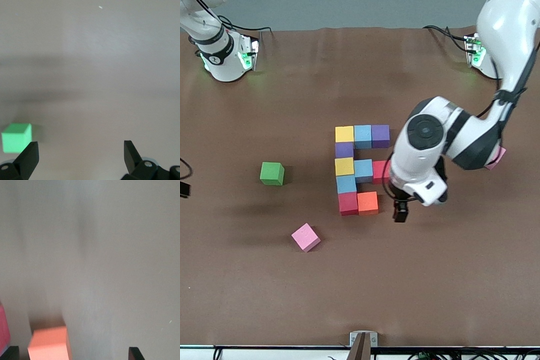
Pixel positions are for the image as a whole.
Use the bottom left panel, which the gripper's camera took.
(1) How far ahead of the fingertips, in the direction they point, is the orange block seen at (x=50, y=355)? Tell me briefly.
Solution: It's 4.2 inches.
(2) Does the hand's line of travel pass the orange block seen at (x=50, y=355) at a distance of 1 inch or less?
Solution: no
